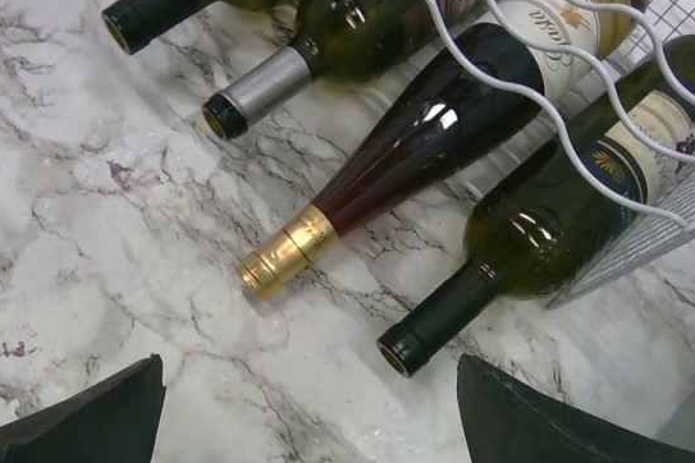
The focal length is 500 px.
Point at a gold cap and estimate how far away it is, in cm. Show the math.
Position in the image: (300, 243)
Edges: (247, 286), (327, 219)
Span in pixels = √((327 - 247)² + (286 - 219)²) = 104 px
Actual span ≈ 6.3 cm
Distance from the camera = focal length × actual span / span in pixels = 500 × 6.3 / 104 = 30.3 cm
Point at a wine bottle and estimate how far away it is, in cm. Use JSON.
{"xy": [544, 223], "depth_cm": 28.4}
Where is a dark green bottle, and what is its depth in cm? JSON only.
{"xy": [140, 18], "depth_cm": 31.5}
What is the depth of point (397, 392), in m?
0.323
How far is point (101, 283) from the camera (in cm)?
32.7
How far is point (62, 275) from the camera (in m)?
0.326
